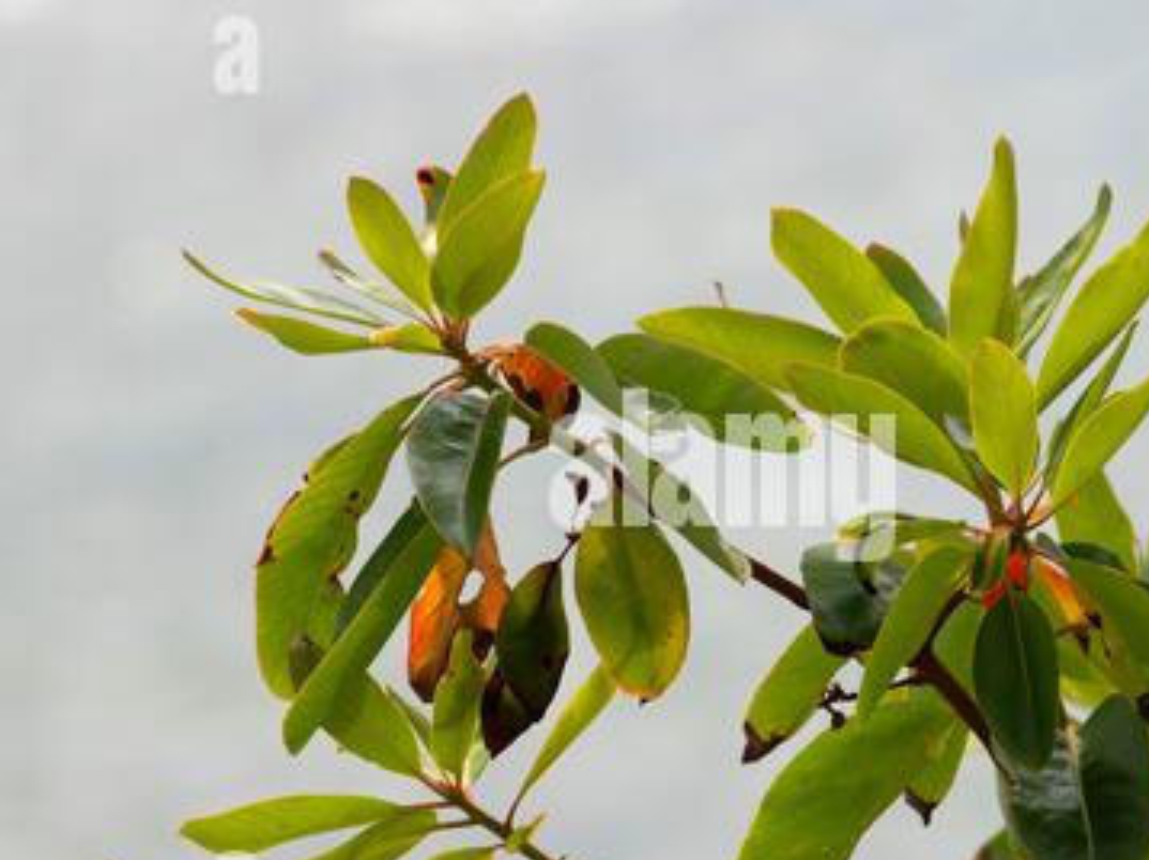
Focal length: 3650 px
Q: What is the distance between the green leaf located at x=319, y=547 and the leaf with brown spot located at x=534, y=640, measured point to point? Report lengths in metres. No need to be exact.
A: 0.1 m
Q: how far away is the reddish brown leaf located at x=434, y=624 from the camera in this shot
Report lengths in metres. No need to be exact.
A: 1.5 m
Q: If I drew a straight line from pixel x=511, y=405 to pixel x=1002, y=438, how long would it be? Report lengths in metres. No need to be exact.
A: 0.2 m
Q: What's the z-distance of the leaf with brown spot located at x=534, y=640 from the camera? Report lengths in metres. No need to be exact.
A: 1.4 m
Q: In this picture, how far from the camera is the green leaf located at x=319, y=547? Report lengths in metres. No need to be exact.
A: 1.5 m
